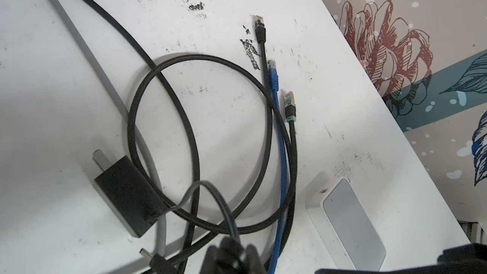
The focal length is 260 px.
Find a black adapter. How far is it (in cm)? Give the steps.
Pixel: (125, 190)
Edge pixels: (108, 168), (152, 224)
Size in the image = √((152 − 108)² + (224 − 168)²) = 71 px
Actual size ≈ 4.9 cm
Distance from the camera = focal length × actual size / size in the image = 260 × 4.9 / 71 = 17.9 cm
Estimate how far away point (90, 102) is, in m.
0.222
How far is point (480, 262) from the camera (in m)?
0.126
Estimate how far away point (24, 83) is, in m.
0.201
